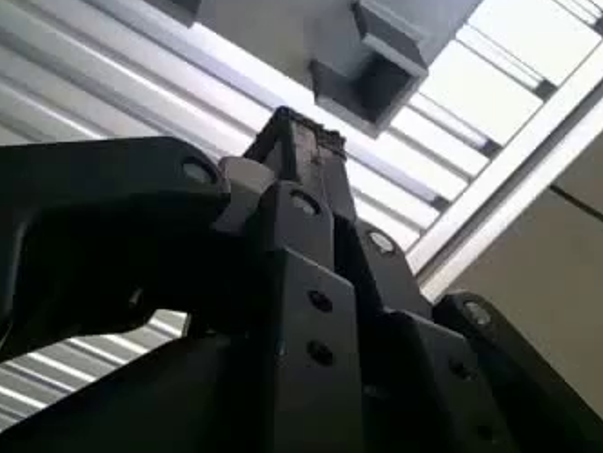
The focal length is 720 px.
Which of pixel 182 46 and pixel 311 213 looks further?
pixel 182 46

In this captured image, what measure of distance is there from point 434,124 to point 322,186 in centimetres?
23.6

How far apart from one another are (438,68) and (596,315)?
1.348 metres

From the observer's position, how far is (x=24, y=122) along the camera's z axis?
1.149 feet

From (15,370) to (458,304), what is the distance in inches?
15.65

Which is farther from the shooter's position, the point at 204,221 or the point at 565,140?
the point at 565,140

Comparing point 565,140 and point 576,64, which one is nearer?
point 576,64

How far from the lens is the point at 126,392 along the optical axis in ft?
0.246

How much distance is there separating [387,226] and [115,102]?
15.9 centimetres

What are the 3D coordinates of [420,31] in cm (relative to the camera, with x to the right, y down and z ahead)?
(5.4, -8.8, 32.2)

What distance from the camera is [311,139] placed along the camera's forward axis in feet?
0.505

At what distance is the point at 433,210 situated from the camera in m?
0.390

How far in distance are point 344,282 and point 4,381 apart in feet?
1.351

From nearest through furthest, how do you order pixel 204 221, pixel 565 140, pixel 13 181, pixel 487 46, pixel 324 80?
pixel 13 181, pixel 204 221, pixel 324 80, pixel 487 46, pixel 565 140

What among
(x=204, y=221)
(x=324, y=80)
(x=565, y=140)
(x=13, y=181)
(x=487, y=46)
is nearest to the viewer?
(x=13, y=181)

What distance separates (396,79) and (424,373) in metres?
0.237

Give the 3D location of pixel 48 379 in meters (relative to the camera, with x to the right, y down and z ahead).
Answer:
(-0.160, 0.096, 0.454)

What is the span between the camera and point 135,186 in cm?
9.7

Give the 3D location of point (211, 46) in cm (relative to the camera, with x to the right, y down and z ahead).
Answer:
(-4.2, -8.4, 32.9)

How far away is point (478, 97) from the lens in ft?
1.156

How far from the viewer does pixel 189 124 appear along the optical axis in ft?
1.154

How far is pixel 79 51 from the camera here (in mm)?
327

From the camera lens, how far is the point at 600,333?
157.5 cm
